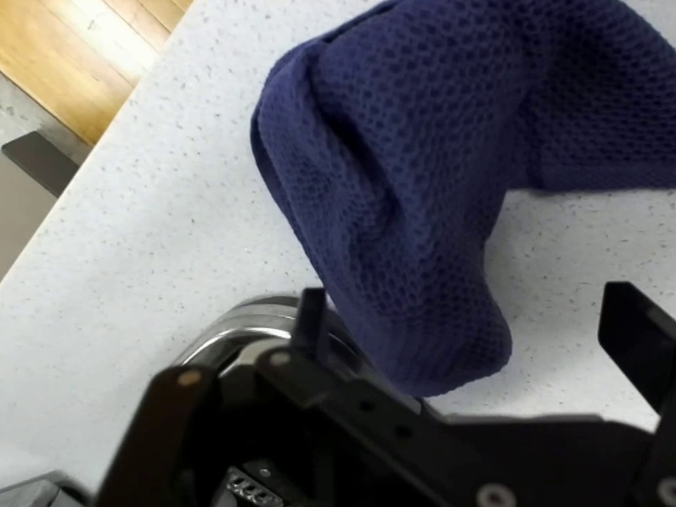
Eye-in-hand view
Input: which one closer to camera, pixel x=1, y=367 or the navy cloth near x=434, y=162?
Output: navy cloth near x=434, y=162
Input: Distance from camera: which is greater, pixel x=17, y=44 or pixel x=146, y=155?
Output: pixel x=17, y=44
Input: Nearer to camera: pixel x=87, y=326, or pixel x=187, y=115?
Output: pixel x=187, y=115
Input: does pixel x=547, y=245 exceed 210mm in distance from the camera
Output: Yes
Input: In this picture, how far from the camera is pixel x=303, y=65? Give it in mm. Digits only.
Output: 196
